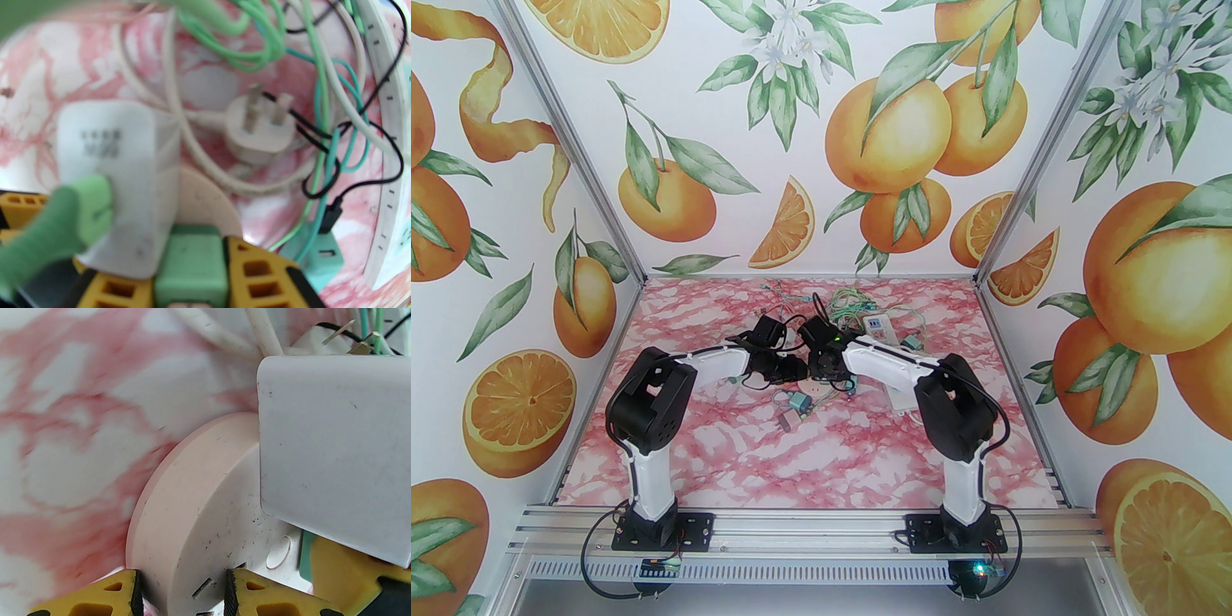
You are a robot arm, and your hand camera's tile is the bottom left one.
depth from camera for the square adapter located at column 347, row 453

6.2 centimetres.

For alignment with the round socket located at column 180, row 533, how much vertical motion in the tool frame does the gripper need?

Up 2.0 centimetres.

Find the depth of the round socket located at column 180, row 533.

8.2 centimetres.

Tell me the horizontal and vertical moves to align the end effector with the square adapter located at column 347, row 453.

Right 4.3 centimetres and up 5.0 centimetres.

To get my fingers lined up with the round socket located at column 180, row 533, which way and how far do I move sideways?

Right 0.5 centimetres.

